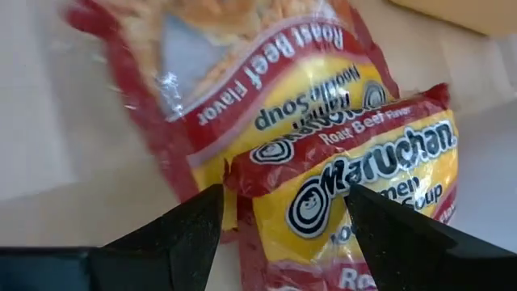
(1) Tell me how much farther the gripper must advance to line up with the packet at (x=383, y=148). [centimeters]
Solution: 1.4 centimeters
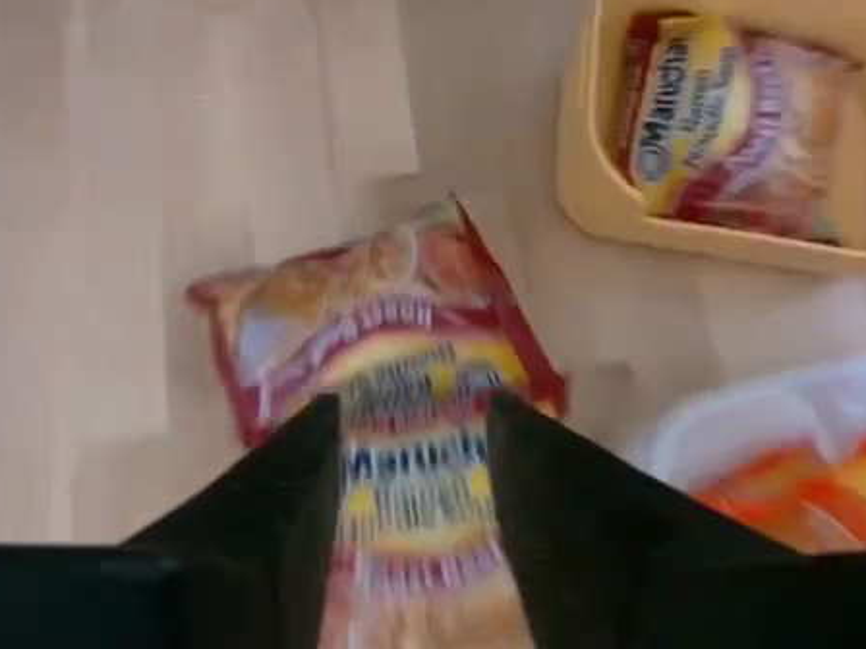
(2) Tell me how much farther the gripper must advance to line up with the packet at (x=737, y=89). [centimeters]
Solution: 25.0 centimeters
